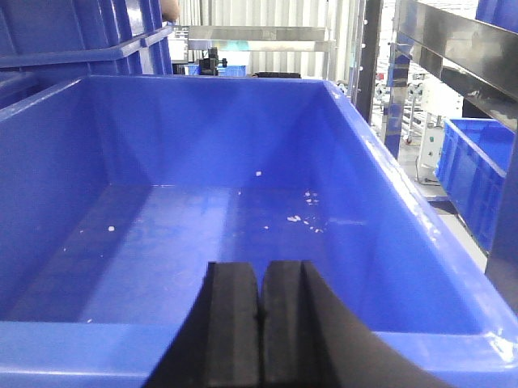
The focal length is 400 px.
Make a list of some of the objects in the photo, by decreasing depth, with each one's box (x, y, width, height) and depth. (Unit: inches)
- blue plastic bin: [436, 119, 79, 132], 33.4 in
- blue plastic bin: [0, 76, 518, 312], 22.6 in
- blue plastic bin: [0, 0, 172, 87], 21.9 in

